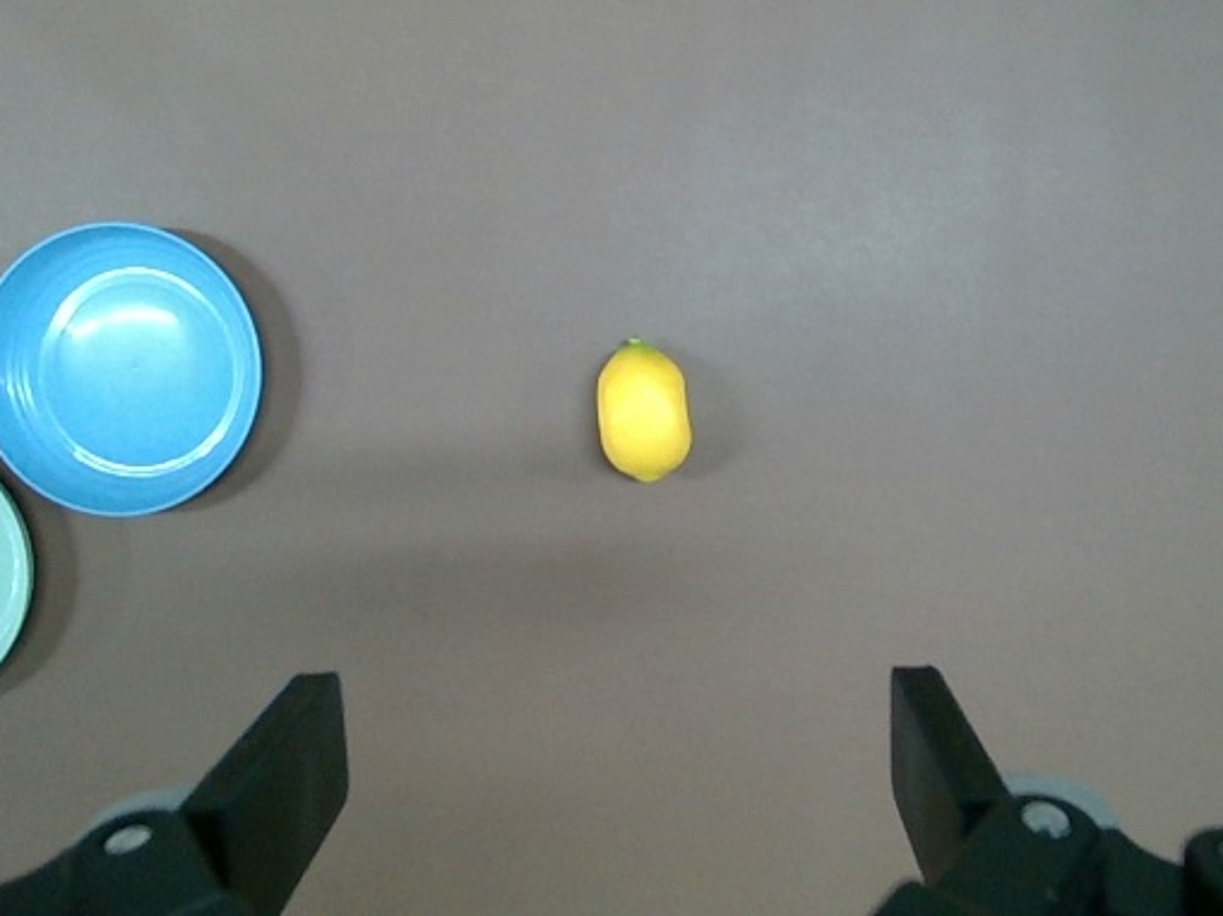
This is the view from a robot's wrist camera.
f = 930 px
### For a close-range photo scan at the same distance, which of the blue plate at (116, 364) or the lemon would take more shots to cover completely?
The blue plate.

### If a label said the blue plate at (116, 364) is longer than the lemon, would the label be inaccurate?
No.

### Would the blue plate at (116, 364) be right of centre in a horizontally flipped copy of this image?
Yes.

